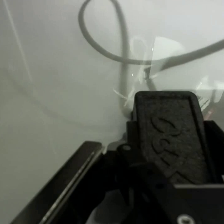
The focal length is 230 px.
In this picture, how far from the camera is the dark block at column 174, row 140? (in cm) approximately 14.9 cm
From where the camera is, is the spot at column 187, row 175 the more distant one compared to the spot at column 43, row 196? True or false? true
How far away does the spot at column 150, row 189 sit from the point where this was shot? (in cm) approximately 8.4 cm
Check whether the spot at column 178, row 137 lies at a greater depth than the spot at column 207, row 192. True or false? true
Can you tell if the spot at column 190, row 125 is more than 30 cm away from the camera? True or false? false
What depth would a depth sensor at the camera report for the spot at column 188, row 168? (in cm) approximately 13.6 cm
What distance is there between the dark block at column 174, row 140 and the spot at column 178, row 137? (in cm) approximately 0.4 cm
Distance between the spot at column 187, row 175 and the spot at column 190, row 125 please
(in cm) approximately 3.8 cm
